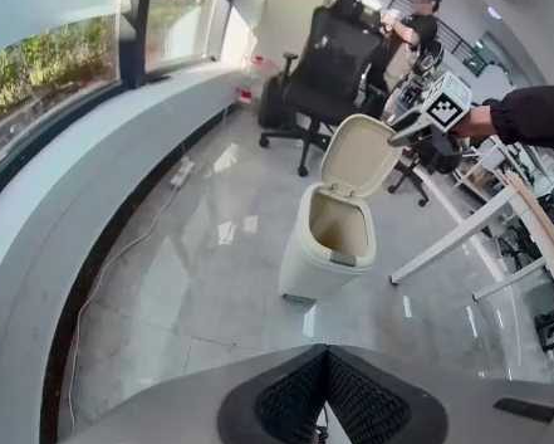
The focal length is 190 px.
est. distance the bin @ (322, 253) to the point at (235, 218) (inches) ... 24
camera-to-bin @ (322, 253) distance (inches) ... 16
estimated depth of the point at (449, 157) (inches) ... 42
